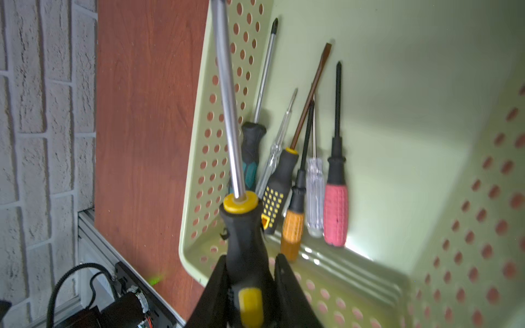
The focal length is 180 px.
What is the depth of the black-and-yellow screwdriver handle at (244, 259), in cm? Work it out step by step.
Real size ~ 1.7 cm
Edges: (226, 261), (268, 258)
Size in pixels = sqrt((268 - 226)**2 + (261 - 258)**2) = 42 px
Depth = focal length * real size / size in pixels = 180 * 1.7 / 42 = 7.3 cm
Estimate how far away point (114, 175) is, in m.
0.392
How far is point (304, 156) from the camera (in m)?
0.191
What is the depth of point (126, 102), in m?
0.341
